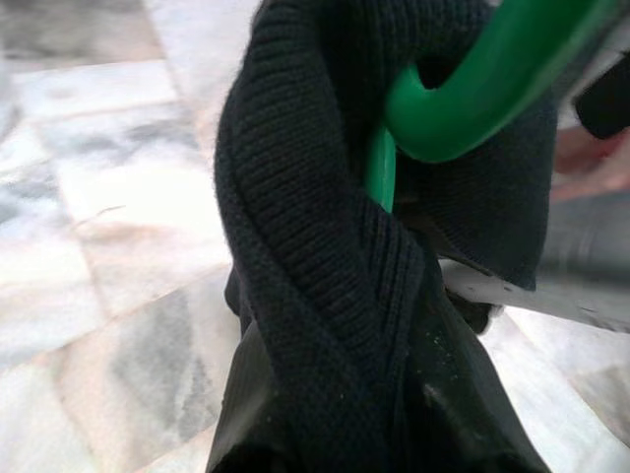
Input: Assess if pixel (x=395, y=99) is at a larger distance from the camera than pixel (x=600, y=425).
Output: No
Input: Checking: how far is pixel (x=66, y=172) from my camera right now? Use mm.
Output: 754 millimeters
Input: What's the distance from my viewpoint to pixel (x=122, y=224)? Use mm.
Output: 739 millimeters
Input: i need the depth for pixel (x=199, y=426)
Use mm.
Output: 673 millimeters
Input: Report the depth value at pixel (x=34, y=269). Use mm.
Output: 690 millimeters
Input: Pixel (x=157, y=365): less than 410 millimeters from camera?
Output: No
